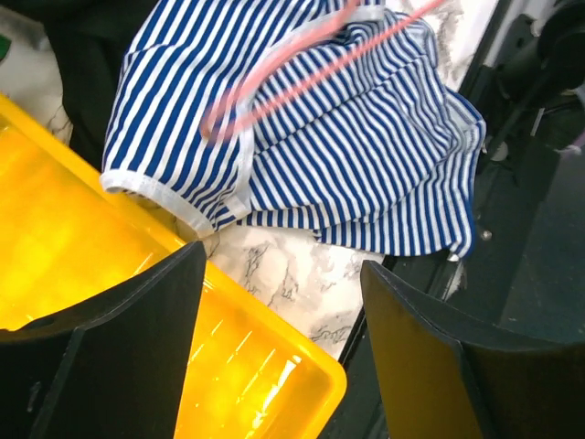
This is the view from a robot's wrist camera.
Quick question: the black garment at column 90, row 32 or the striped cloth at column 364, row 162, which is farther from the gripper's fingertips?
Options: the black garment | the striped cloth
the black garment
The striped cloth at column 364, row 162 is fixed in place; which horizontal direction should the yellow tray at column 260, row 381 be shifted to reach it?
Options: right | left
right
Image-space vertical direction of the striped cloth at column 364, row 162 relative to the yellow tray at column 260, row 381: up or down?
Options: up | down
up
